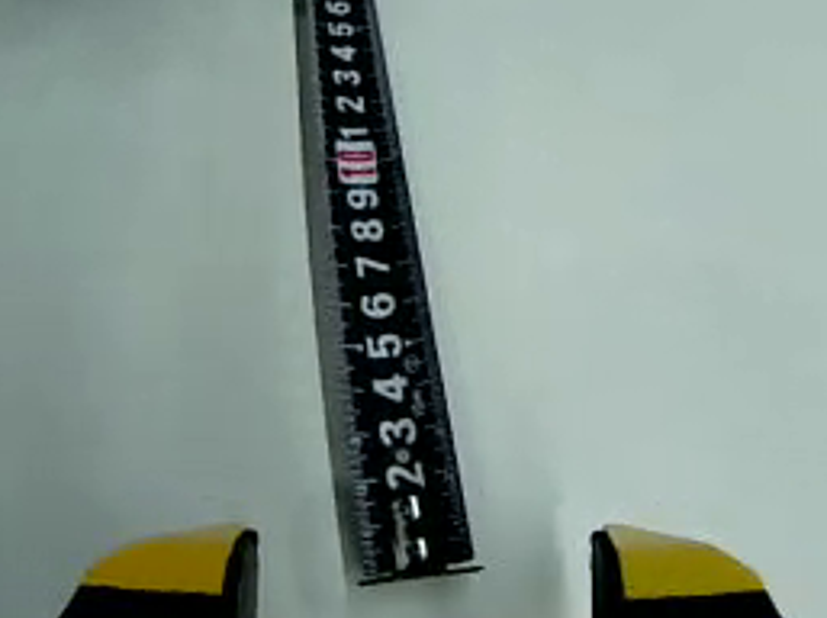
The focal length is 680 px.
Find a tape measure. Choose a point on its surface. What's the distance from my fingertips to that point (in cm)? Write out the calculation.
Where the fingertips would meet: at (423, 524), depth ≈ 12.5 cm
Tape measure: at (381, 365), depth ≈ 14.8 cm
Forward = object depth − fingertip depth = 14.8 − 12.5 = 2.3 cm
Right of the fingertips ≈ -0.9 cm
Down from the fingertips ≈ -2.8 cm
Distance = √(forward² + right² + down²) = √(2.3² + (-0.9)² + (-2.8)²) = 3.7 cm
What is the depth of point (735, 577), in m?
0.081
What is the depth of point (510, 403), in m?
0.157
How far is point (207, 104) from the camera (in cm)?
20.0
